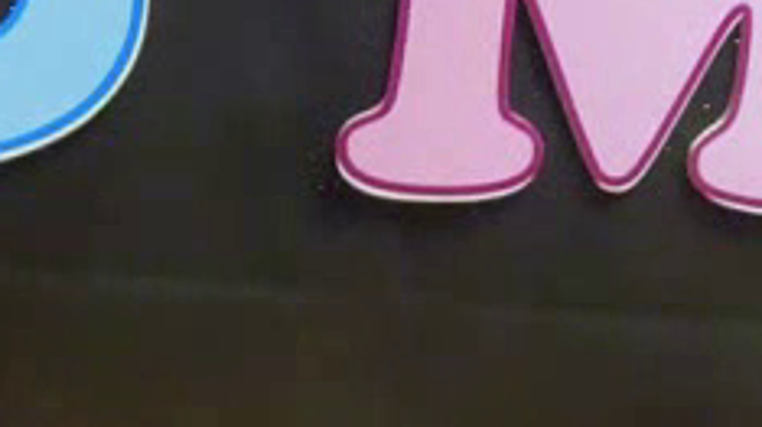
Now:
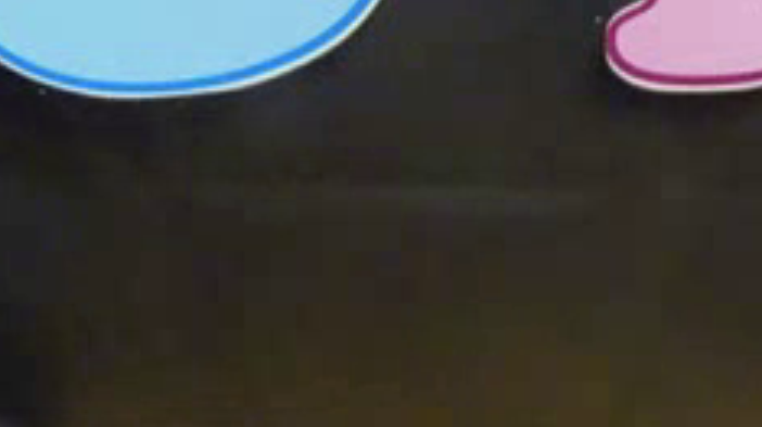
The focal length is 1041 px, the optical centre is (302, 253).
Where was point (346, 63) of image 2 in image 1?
[79, 150]
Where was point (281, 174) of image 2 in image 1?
[11, 252]
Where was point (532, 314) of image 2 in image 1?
[247, 402]
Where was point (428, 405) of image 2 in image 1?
out of view
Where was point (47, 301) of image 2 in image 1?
out of view
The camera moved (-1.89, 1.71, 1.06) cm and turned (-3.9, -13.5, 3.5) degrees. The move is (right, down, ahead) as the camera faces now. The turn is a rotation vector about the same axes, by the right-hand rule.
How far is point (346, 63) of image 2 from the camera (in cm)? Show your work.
Match in image 1: (79, 150)
Lens distortion: too large to triangulate
Estimated depth ≈ 59.0 cm
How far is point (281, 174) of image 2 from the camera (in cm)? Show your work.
Match in image 1: (11, 252)
Lens distortion: too large to triangulate
Estimated depth ≈ 63.0 cm
